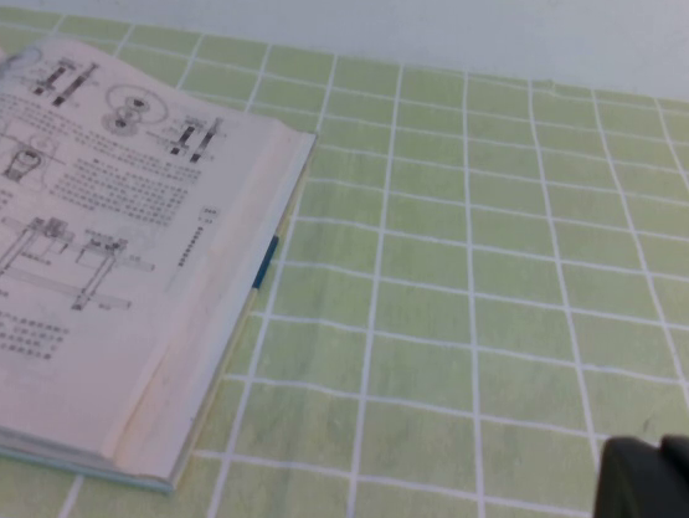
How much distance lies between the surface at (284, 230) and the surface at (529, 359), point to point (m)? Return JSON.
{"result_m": 0.139}

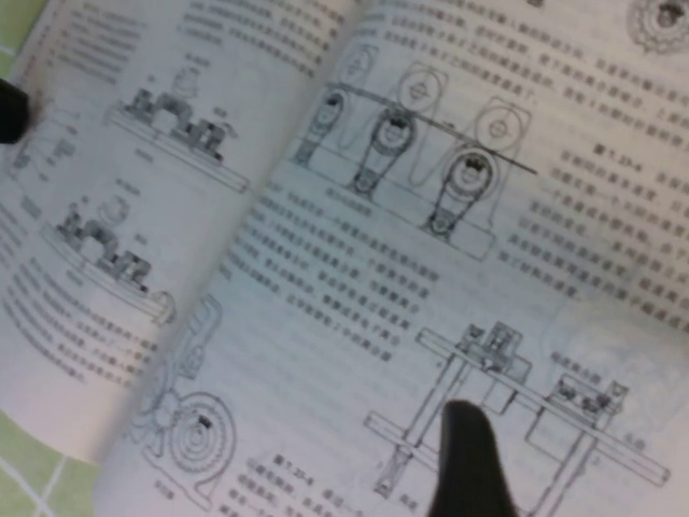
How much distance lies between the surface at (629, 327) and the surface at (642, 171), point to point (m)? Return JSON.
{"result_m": 0.042}

